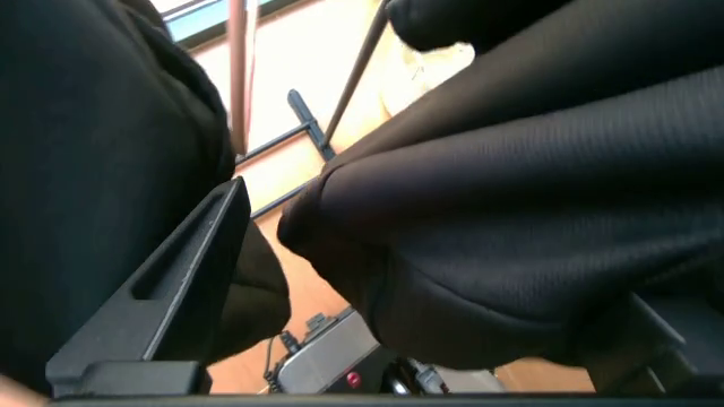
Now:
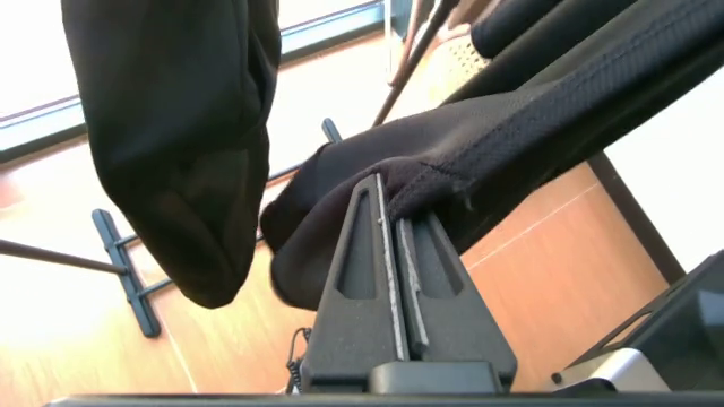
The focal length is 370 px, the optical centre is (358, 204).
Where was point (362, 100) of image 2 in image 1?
[332, 63]
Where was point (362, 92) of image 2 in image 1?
[332, 54]
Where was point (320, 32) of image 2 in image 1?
out of view
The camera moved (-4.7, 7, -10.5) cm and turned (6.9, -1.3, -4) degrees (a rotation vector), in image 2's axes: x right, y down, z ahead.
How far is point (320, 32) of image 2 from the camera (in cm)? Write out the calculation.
In image 1: out of view, so can't triangulate
Estimated depth ≈ 147.1 cm
